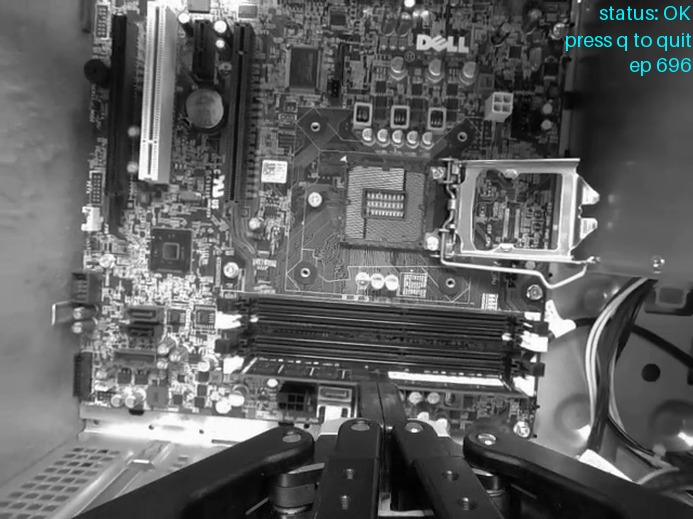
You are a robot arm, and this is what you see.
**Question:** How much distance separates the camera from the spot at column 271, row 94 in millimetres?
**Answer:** 220

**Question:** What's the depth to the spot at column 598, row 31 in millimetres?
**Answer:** 203

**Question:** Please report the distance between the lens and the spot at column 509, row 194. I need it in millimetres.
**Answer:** 218

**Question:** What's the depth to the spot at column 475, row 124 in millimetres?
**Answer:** 217

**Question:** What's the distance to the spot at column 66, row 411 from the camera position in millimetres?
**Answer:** 229

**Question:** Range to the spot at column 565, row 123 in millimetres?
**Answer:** 223

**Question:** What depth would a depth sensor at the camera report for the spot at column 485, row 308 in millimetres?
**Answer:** 221

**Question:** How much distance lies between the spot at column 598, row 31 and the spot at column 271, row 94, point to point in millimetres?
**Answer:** 162

